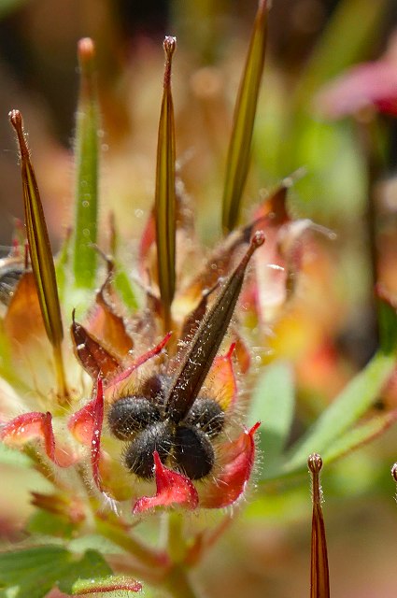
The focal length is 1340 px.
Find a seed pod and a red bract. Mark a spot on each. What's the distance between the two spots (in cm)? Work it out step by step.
Seed pod: at (207, 340), depth ~ 6.5 cm
Red bract: at (232, 471), depth ~ 6.8 cm
Gap in the image plane ~ 0.7 cm
Depth gap = 6.8 - 6.5 = 0.3 cm
Distance = sqrt(gap in the image plane**2 + depth gap**2) = sqrt(0.7**2 + 0.3**2) = 0.8 cm
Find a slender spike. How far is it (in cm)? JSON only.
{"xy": [166, 193], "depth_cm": 7.0}
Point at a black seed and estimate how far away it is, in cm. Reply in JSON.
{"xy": [193, 452], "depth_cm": 6.7}
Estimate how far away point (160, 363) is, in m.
0.071
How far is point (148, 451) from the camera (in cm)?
6.6
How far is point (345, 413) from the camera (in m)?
0.080
